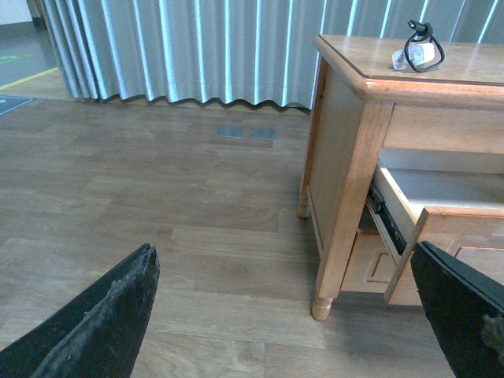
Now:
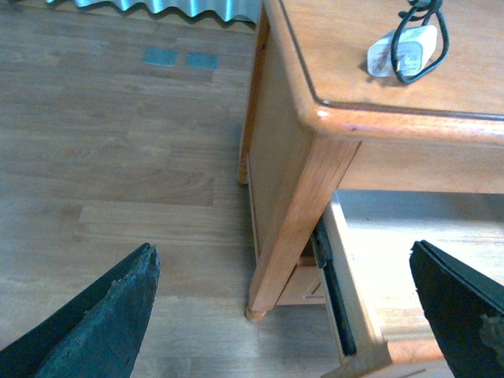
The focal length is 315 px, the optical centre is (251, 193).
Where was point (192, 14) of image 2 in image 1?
[255, 103]
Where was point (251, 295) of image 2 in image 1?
[318, 283]
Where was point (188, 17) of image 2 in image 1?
[252, 106]
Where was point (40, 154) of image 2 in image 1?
[142, 194]
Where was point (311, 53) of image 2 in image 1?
[358, 64]
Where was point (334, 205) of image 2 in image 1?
[382, 168]
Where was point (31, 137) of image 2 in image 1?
[135, 183]
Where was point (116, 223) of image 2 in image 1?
[199, 241]
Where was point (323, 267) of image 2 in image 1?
[378, 211]
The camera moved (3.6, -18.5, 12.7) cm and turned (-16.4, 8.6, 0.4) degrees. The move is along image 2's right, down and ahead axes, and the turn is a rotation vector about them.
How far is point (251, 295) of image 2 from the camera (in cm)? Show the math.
In image 1: (318, 283)
Lens distortion: small
With the camera's turn undone = (318, 283) rotated by (16.4, -8.6, -0.4) degrees = (268, 189)
Shift in y = 189 - 295 = -106 px
Pixels from centre = 189 - 193 = -4 px
Depth = (focal length · move down - pixels from centre · move ahead) / shift = (315 · (-18.5) - (-4) · 12.7) / (-106) = (-5827.5 - (-50.8)) / (-106) = -5776.7 / (-106) = 54.5 cm
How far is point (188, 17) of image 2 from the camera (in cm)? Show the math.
In image 1: (252, 106)
Lens distortion: small
With the camera's turn undone = (252, 106) rotated by (16.4, -8.6, -0.4) degrees = (200, -4)
Shift in y = -4 - 17 = -21 px
Pixels from centre = -4 - 193 = -197 px
Depth = (focal length · move down - pixels from centre · move ahead) / shift = (315 · (-18.5) - (-197) · 12.7) / (-21) = (-5827.5 - (-2501.9)) / (-21) = -3325.6 / (-21) = 158.4 cm
